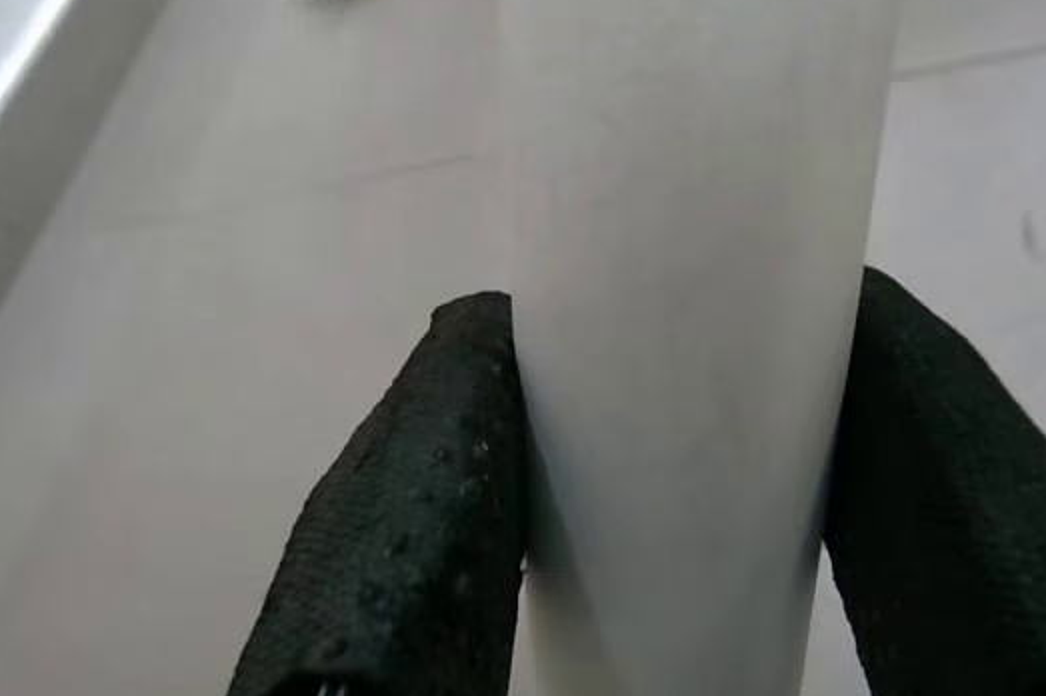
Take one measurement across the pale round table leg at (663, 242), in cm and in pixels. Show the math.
Real size ≈ 3.0 cm
Edge pixels: (511, 242), (865, 242)
Size in the image = 865 - 511 = 354 px
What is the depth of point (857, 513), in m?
0.07
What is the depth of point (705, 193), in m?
0.06
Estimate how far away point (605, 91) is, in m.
0.06
